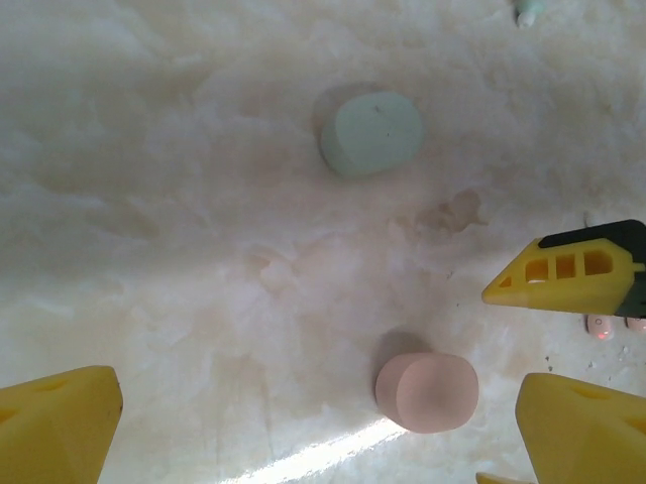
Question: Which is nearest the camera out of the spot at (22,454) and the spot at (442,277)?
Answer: the spot at (22,454)

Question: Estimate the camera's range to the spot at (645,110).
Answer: about 392 mm

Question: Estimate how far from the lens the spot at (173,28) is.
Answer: about 196 mm

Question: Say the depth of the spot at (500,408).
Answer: about 265 mm

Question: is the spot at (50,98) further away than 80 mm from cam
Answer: yes

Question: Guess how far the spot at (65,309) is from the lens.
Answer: about 164 mm

